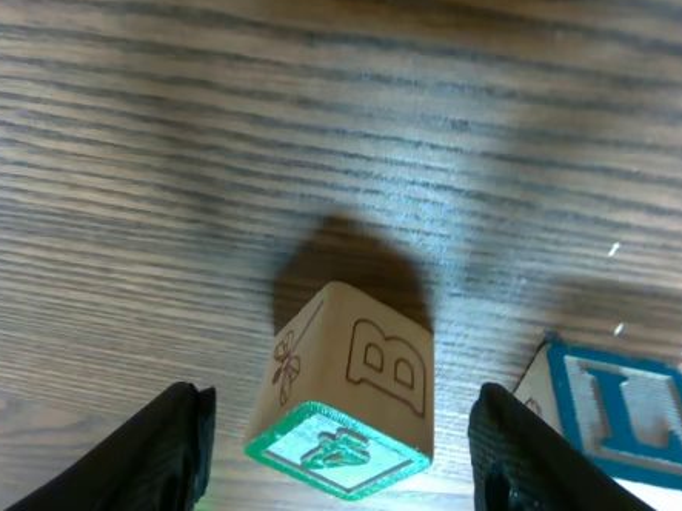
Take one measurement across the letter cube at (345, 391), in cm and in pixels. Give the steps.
Real size ≈ 3.7 cm
Edges: (266, 366), (432, 419)
Size in pixels = √((432 - 266)² + (419 - 366)²) = 174 px
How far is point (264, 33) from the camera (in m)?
0.079
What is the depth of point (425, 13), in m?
0.073
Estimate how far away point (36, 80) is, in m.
0.092
